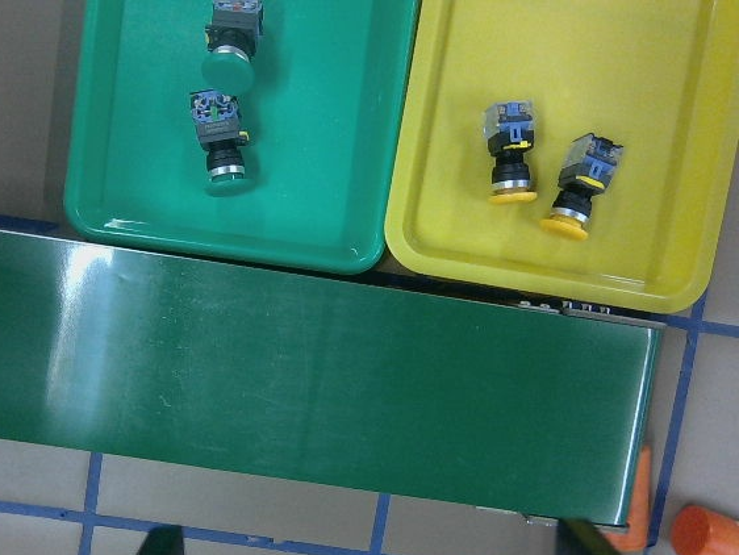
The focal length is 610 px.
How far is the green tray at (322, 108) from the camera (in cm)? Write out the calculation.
True size: about 24.9 cm
Opposite edges: (77, 99), (396, 139)
Apparent size = sqrt((396 - 77)^2 + (139 - 99)^2) = 321 px
Distance from the camera = focal length * true size / apparent size = 610 * 24.9 / 321 = 47.3 cm
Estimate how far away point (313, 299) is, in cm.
44.3
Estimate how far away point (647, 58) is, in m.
0.500
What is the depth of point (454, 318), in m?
0.446
